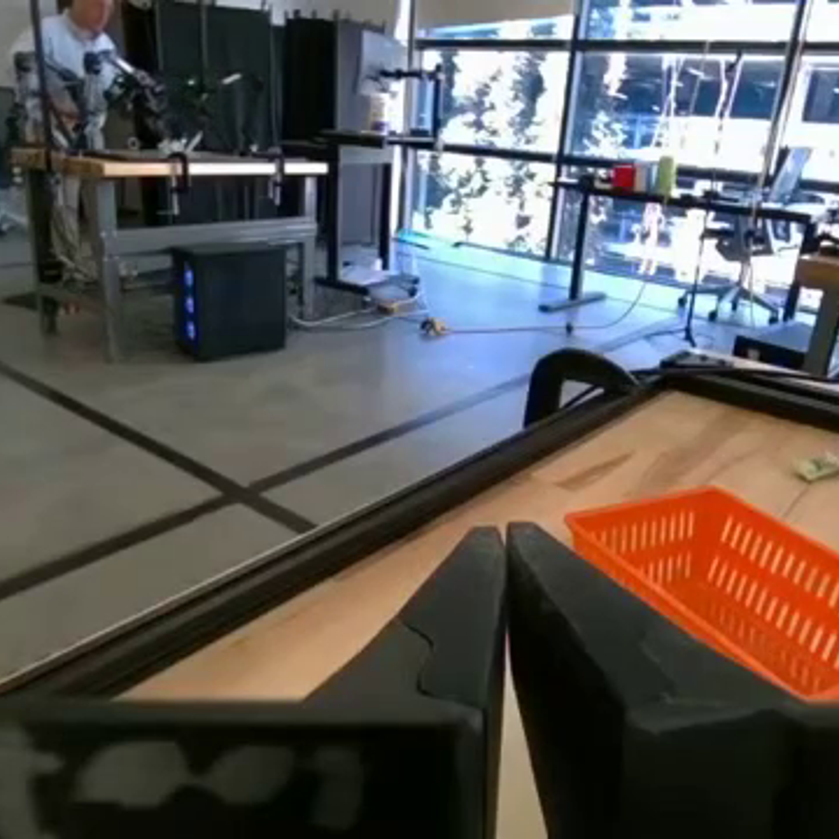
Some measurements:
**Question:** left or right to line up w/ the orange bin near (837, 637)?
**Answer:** right

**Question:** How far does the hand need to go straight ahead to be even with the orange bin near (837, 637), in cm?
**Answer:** 21.4 cm

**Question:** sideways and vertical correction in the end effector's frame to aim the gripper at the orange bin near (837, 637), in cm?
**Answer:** right: 18.3 cm and down: 16.7 cm

